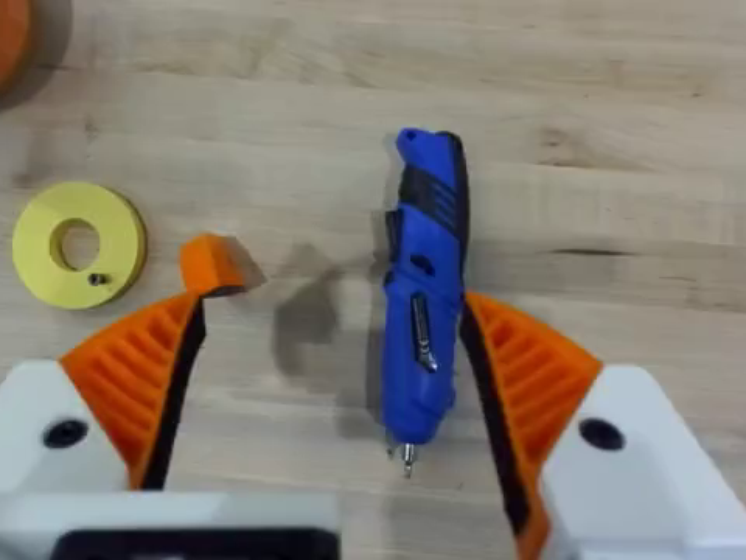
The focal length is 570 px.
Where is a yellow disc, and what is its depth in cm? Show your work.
Location: (70, 203)
Endpoints: (13, 245), (145, 245)
Size in pixels = 145 - 13 = 132 px
Actual size: about 9.3 cm
Distance from the camera = focal length * actual size / size in pixels = 570 * 9.3 / 132 = 40.2 cm
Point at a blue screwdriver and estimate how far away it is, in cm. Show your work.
Location: (429, 217)
Endpoints: (422, 444), (429, 133)
Size in pixels = sqrt((429 - 422)^2 + (444 - 133)^2) = 311 px
Actual size: about 20.1 cm
Distance from the camera = focal length * actual size / size in pixels = 570 * 20.1 / 311 = 36.8 cm
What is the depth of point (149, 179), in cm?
41.0
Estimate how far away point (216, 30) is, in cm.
40.9
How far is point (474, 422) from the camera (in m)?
0.399
